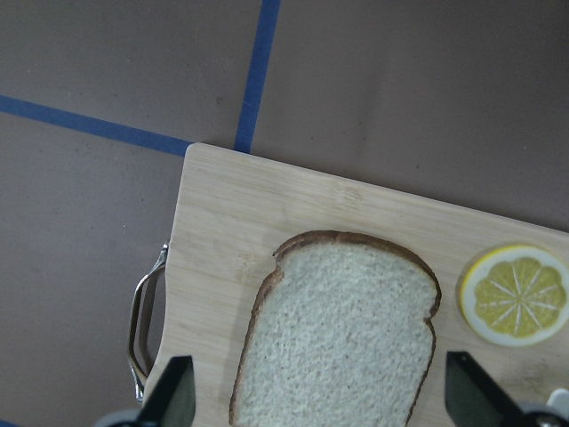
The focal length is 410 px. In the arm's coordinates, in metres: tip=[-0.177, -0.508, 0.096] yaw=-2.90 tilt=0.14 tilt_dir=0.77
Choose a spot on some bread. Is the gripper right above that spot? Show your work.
Bread: pixel (339, 349)
Where the gripper would land: (324, 299)
Offset right in the picture ≈ 0.009 m
Offset up in the picture ≈ -0.029 m
Picture right, in the arm's axes = (cos(yaw), sin(yaw)) = (cos(-2.90), sin(-2.90)) = (-0.971, -0.239)
Picture up, in the arm's axes = (-sin(yaw), cos(yaw)) = (0.239, -0.971)
Move = offset right * picture right + offset up * picture up = 0.009 * (-0.971, -0.239) + (-0.029) * (0.239, -0.971) = (-0.016, 0.026) m
Target = tip + move = (-0.177, -0.508) + (-0.016, 0.026) = (-0.193, -0.482) m
Length of the move = sqrt((-0.016)^2 + 0.026^2) = 0.031 m
Lined up (within 0.02 m)? 0.031 >= 0.02, so no
